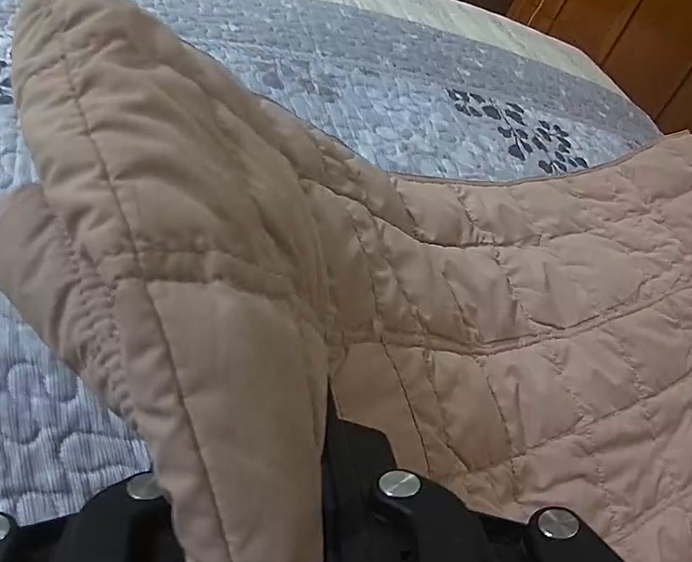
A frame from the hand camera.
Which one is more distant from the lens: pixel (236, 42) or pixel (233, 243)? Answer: Pixel (236, 42)
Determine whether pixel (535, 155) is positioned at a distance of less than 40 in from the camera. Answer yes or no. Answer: Yes
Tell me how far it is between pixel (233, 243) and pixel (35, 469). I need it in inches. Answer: 7.2 in
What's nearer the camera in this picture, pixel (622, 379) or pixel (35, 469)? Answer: Pixel (35, 469)
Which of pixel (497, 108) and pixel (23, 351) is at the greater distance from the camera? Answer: Pixel (497, 108)
